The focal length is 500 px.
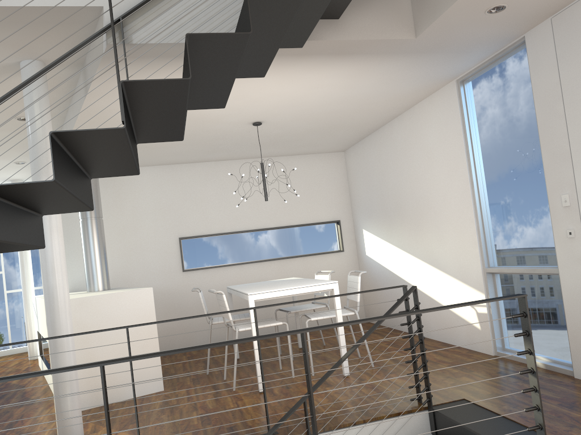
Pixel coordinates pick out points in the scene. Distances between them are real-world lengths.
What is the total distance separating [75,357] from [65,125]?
2.26 metres

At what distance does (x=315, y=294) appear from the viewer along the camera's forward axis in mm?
5098

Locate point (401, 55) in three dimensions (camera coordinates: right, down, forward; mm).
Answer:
(739, -1164, 3333)

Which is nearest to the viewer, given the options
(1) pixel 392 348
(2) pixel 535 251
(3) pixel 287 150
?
(2) pixel 535 251

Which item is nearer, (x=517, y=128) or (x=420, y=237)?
(x=517, y=128)

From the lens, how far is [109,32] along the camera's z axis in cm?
266

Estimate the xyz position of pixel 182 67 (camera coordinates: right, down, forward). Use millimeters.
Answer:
(-664, -1002, 3088)

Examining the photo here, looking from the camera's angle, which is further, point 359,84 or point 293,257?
point 293,257

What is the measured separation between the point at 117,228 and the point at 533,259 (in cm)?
434

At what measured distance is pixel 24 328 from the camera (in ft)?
24.7

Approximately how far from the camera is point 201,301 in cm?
453

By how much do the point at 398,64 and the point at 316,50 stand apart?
720 mm

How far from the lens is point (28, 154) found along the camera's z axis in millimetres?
5520

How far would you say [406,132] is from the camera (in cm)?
486

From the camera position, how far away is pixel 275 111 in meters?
4.30

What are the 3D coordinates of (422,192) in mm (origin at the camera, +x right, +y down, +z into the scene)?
(1233, -352, 4680)

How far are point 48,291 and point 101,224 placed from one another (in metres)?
1.95

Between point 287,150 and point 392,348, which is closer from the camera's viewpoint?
point 392,348

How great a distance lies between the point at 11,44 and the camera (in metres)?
2.95

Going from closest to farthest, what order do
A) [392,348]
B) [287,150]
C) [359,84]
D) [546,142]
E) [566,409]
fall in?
[566,409], [546,142], [359,84], [392,348], [287,150]

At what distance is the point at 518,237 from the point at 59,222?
10.2 ft

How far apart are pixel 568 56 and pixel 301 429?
2624 millimetres

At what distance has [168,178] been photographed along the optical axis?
5963mm
